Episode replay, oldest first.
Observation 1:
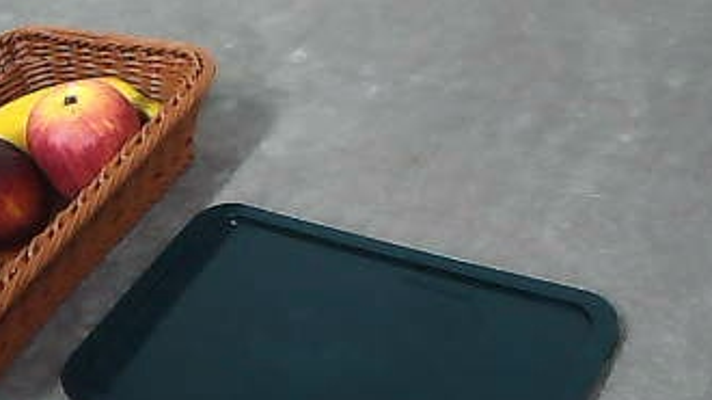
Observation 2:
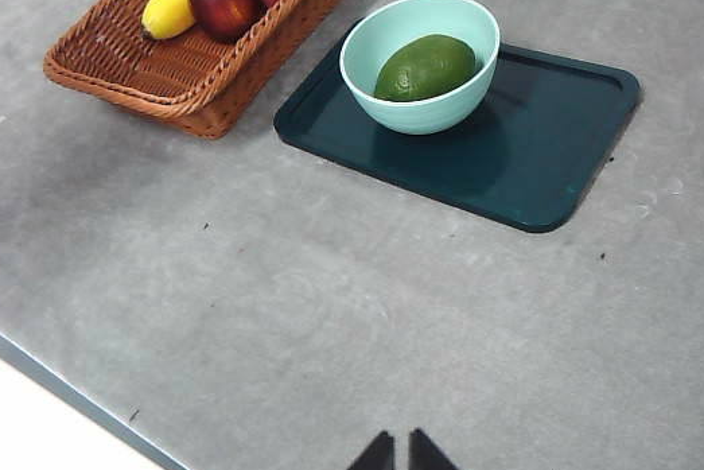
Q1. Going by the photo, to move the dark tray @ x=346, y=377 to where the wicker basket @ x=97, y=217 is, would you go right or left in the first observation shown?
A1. left

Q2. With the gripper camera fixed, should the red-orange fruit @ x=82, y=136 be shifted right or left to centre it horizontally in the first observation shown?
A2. right

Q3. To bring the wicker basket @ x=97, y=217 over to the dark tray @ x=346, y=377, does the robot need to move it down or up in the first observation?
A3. down

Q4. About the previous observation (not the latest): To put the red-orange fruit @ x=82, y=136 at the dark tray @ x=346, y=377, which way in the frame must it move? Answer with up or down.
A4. down

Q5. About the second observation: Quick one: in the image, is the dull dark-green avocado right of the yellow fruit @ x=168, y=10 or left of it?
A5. right

